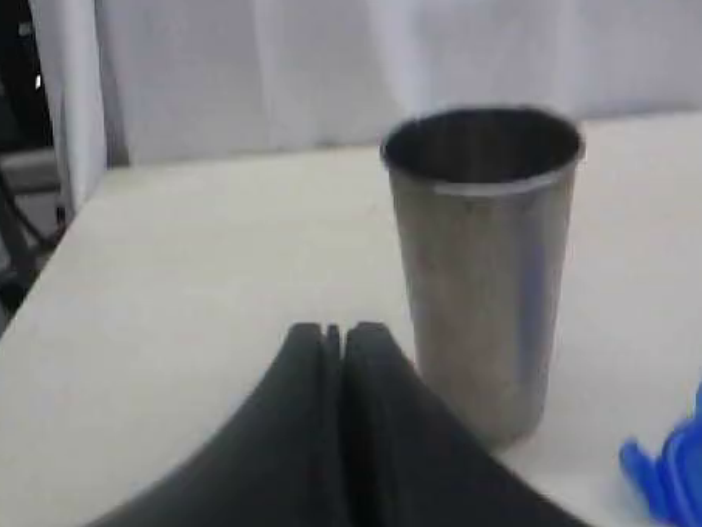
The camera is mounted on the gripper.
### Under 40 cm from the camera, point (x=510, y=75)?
No

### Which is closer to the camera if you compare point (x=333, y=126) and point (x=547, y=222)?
Point (x=547, y=222)

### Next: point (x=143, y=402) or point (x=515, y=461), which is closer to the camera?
Point (x=515, y=461)

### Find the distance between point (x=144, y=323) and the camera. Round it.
About 50 cm

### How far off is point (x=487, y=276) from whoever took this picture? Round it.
About 32 cm

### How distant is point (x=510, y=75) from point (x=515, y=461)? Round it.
About 39 cm

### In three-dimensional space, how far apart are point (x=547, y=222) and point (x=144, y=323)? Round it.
About 29 cm

